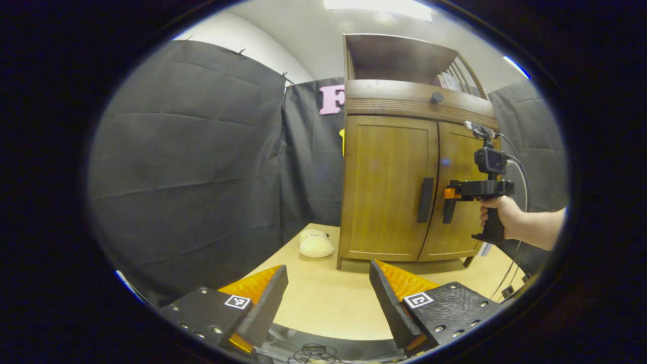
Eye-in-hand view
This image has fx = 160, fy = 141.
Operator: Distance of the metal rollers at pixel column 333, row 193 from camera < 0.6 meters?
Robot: I can't spot any metal rollers.
Operator: What's the camera's distance to the spot at pixel column 389, row 207? (Unit: m) Tell me briefly.
Robot: 0.429 meters.
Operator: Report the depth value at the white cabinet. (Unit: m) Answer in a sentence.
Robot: I'd need a view that shows the white cabinet, and this one doesn't.
Operator: Locate the shoe cabinet and estimate the distance from the camera (m).
Robot: column 399, row 101, 0.366 meters
Operator: How far away from the viewer does the desk at pixel column 329, row 303 sit? (Unit: m) Answer in a sentence.
Robot: That's 0.377 meters.
